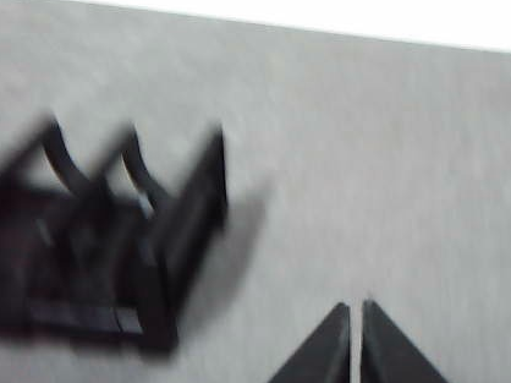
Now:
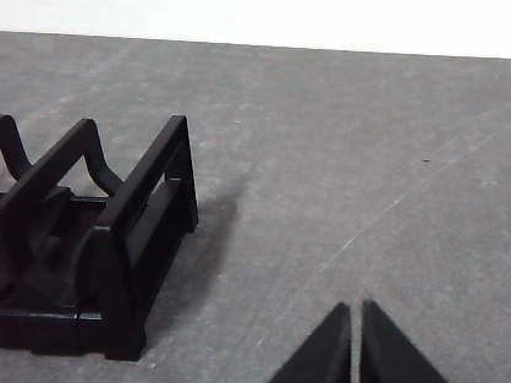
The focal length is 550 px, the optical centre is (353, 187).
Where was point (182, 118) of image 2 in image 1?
[218, 125]
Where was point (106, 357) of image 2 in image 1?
[141, 352]
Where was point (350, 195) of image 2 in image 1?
[374, 197]
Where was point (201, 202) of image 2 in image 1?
[231, 200]
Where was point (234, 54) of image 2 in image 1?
[265, 36]
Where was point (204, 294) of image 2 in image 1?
[232, 293]
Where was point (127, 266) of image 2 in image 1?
[165, 272]
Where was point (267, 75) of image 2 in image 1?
[297, 61]
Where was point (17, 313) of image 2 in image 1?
[61, 307]
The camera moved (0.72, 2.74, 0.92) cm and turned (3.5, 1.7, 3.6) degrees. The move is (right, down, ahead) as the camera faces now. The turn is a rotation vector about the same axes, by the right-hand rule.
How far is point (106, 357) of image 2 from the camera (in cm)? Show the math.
In image 1: (141, 352)
Lens distortion: small
Without the rotation = (141, 352) rotated by (-3.5, -1.7, -3.6) degrees = (130, 406)
Parallax in y = 406 - 357 = 49 px
Pixels from centre = 406 - 187 = 219 px
Depth = (focal length * move down - pixels from centre * move ahead) / parallax = (550 * 2.74 - 219 * 0.92) / 49 = (1507 - 201.48) / 49 = 1305.52 / 49 = 26.6 cm
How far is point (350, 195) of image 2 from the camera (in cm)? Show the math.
In image 1: (374, 197)
Lens distortion: small
Without the rotation = (374, 197) rotated by (-3.5, -1.7, -3.6) degrees = (359, 230)
Parallax in y = 230 - 195 = 35 px
Pixels from centre = 230 - 187 = 43 px
Depth = (focal length * move down - pixels from centre * move ahead) / parallax = (550 * 2.74 - 43 * 0.92) / 35 = (1507 - 39.56) / 35 = 1467.44 / 35 = 41.9 cm
